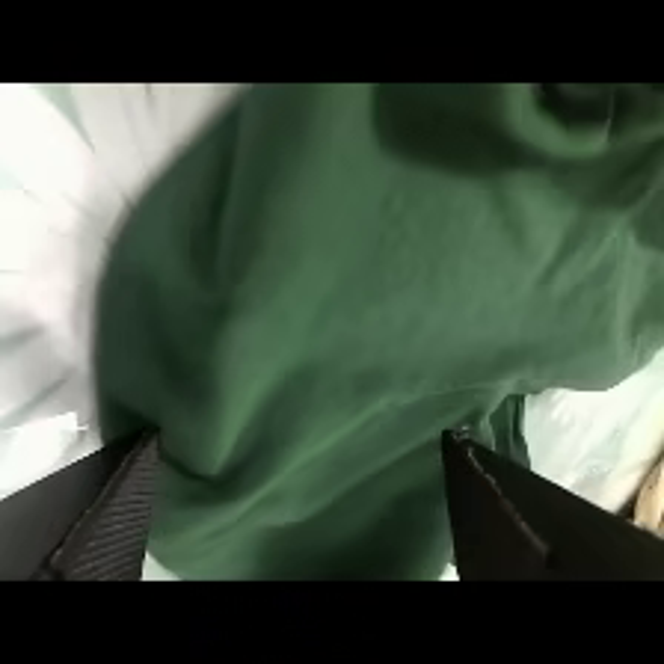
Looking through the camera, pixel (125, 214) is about 0.145 m away.
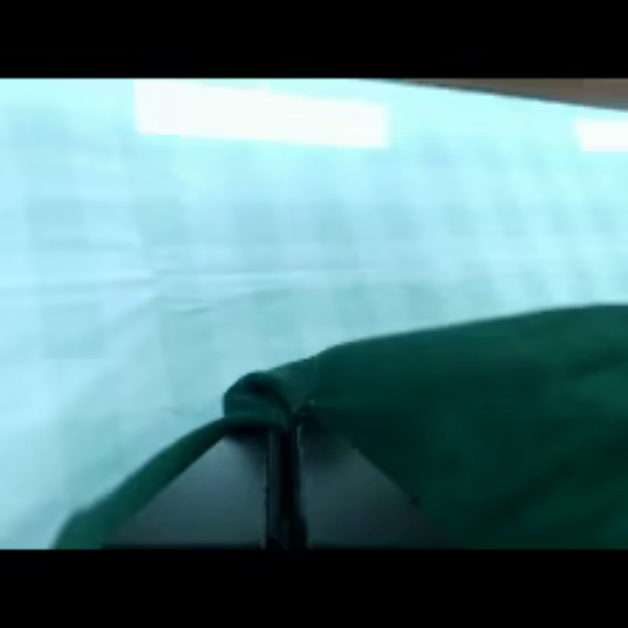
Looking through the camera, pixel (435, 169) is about 0.668 m away.
